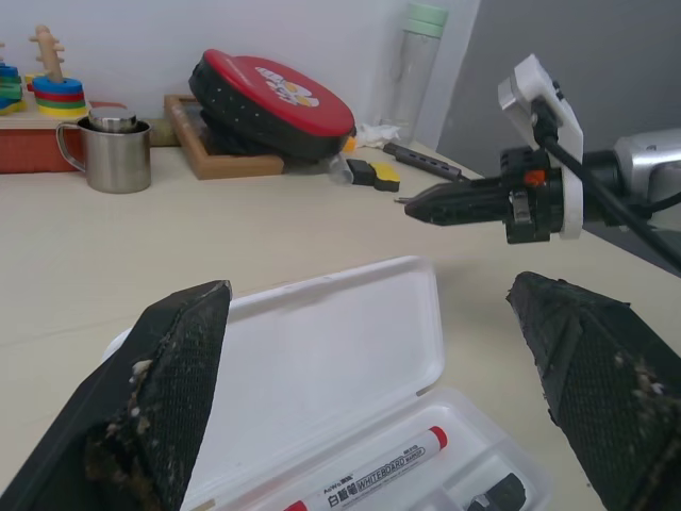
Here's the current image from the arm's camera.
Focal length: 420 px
dist the surface at (295, 175) to the surface at (604, 336): 568 millimeters
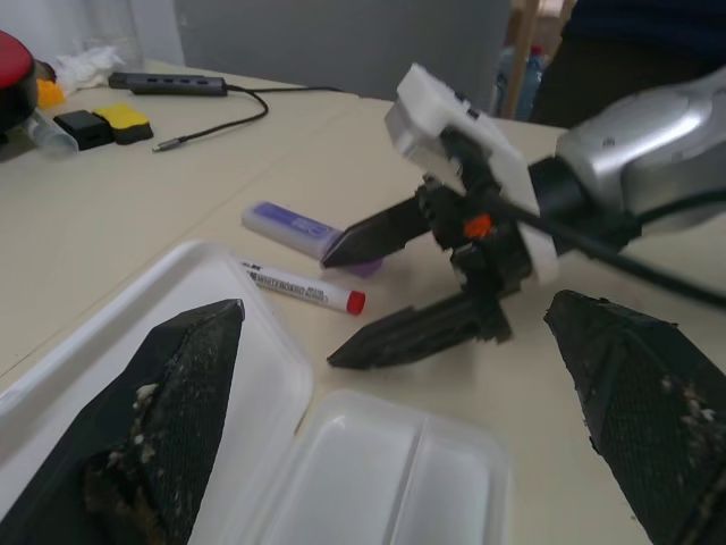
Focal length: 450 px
dist the surface at (557, 192) to the surface at (26, 384): 204 millimeters
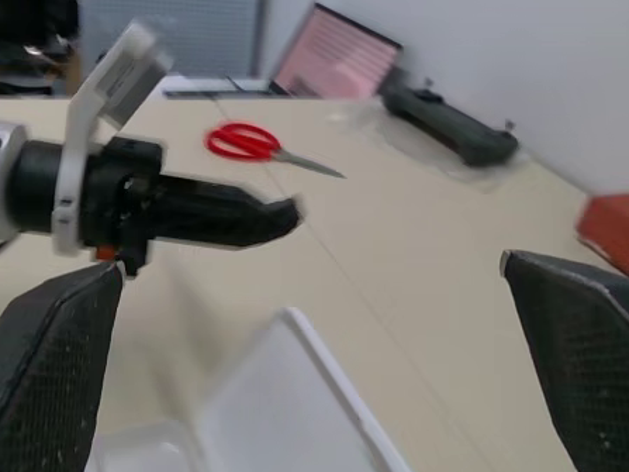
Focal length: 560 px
dist the surface at (99, 365) to the surface at (131, 405): 251 millimeters
